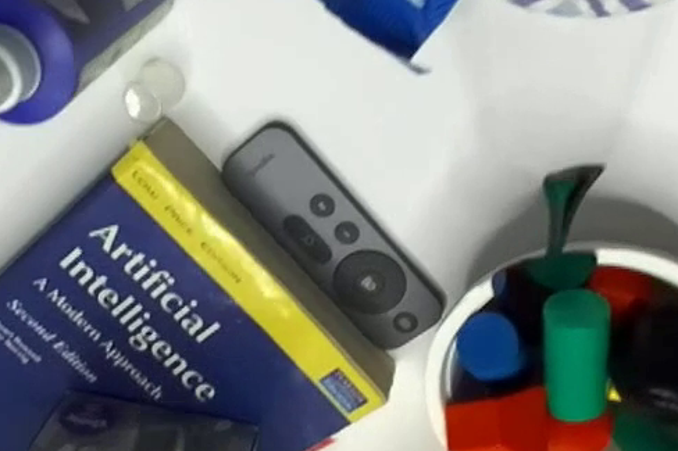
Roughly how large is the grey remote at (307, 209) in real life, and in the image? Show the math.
Real size ≈ 13.8 cm
Opposite edges: (246, 142), (420, 333)
Size in pixels = √((420 − 246)² + (333 − 142)²) = 258 px
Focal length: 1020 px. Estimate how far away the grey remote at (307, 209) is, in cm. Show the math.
Distance from the camera = focal length × real size ÷ size in pixels = 1020 × 13.8 ÷ 258 = 54.6 cm
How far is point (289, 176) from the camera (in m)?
0.517
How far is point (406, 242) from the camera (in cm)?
53.1
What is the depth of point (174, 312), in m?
0.531
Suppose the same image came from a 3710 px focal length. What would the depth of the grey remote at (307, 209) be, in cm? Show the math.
Distance from the camera = focal length × real size ÷ size in pixels = 3710 × 13.8 ÷ 258 = 198.4 cm
